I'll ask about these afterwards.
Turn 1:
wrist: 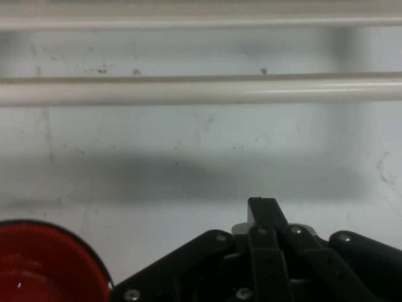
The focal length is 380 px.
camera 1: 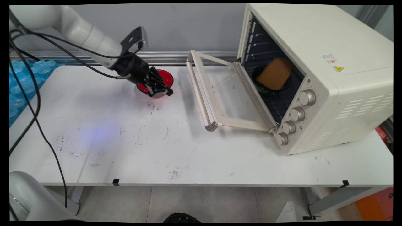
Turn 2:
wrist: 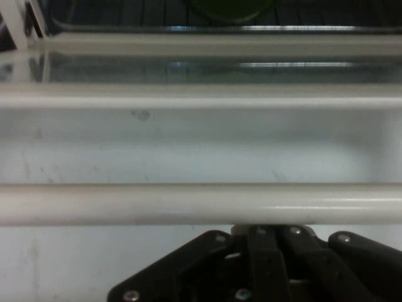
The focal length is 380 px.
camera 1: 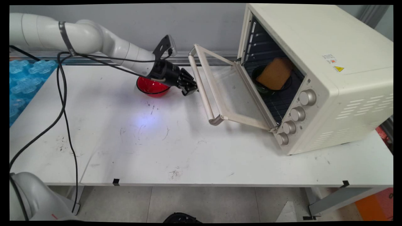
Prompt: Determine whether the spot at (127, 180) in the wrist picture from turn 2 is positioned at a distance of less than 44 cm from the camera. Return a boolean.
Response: true

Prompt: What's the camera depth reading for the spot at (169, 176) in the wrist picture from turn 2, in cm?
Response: 34.1 cm.

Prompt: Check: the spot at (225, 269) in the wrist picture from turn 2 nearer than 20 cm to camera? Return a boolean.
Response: true

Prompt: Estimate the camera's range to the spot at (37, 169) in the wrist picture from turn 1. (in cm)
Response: 36.7 cm or so.

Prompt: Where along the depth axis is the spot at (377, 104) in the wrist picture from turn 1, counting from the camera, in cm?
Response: The depth is 38.5 cm.

